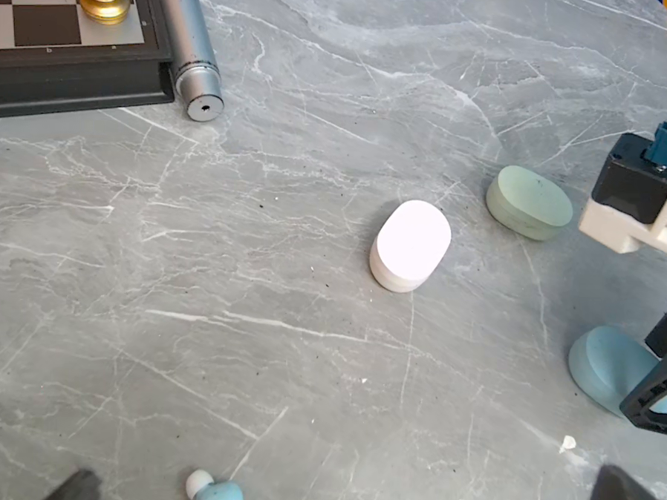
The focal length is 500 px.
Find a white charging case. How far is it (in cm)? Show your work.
Pixel: (408, 250)
Edge pixels: (385, 287), (434, 206)
Apparent span = sqrt((434 - 385)**2 + (287 - 206)**2) = 95 px
Actual span ~ 6.2 cm
Depth = focal length * actual span / apparent span = 500 * 6.2 / 95 = 32.6 cm
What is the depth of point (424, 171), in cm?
37.8
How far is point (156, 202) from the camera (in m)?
0.307
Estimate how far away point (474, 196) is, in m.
0.378
